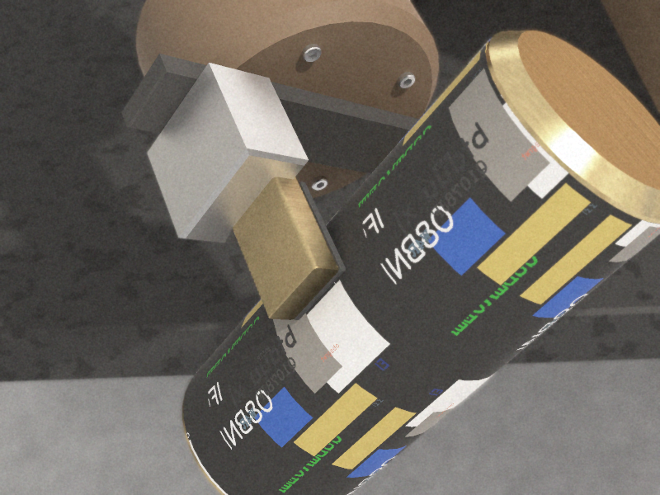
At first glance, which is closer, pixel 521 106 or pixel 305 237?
pixel 521 106

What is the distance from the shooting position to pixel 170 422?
4.769 ft

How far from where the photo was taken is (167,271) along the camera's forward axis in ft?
1.409

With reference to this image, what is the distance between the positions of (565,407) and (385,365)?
4.200ft

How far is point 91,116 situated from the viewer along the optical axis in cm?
54.2

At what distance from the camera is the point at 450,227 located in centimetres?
19.9

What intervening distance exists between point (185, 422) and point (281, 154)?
8.1 cm

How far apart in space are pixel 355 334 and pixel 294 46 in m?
0.075

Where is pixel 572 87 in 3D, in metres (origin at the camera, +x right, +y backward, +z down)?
(0.049, -0.201, -0.032)

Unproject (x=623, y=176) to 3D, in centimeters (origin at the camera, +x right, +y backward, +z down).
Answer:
(5.5, -18.6, -1.3)

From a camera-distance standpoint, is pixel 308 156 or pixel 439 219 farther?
pixel 308 156

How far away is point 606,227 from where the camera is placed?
19.0 cm

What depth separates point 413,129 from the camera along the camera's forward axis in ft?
0.705

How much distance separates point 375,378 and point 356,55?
0.283ft

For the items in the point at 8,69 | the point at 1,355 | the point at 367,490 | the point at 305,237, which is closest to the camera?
the point at 305,237

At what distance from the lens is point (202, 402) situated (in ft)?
0.834

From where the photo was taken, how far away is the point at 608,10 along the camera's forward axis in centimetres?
61.1

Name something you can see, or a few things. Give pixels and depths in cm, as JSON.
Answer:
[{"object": "can", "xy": [436, 272], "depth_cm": 20.3}]
